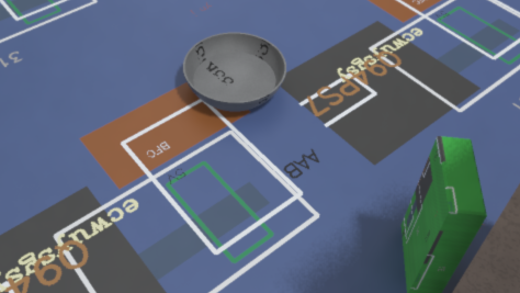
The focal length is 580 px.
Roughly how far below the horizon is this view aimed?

51°.

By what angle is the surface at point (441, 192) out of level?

88°.

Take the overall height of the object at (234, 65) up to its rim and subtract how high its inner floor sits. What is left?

1 centimetre.

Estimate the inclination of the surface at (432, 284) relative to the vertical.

0°.

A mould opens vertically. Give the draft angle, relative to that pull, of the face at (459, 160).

90°.

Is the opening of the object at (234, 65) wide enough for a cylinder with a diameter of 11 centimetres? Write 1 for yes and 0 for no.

0

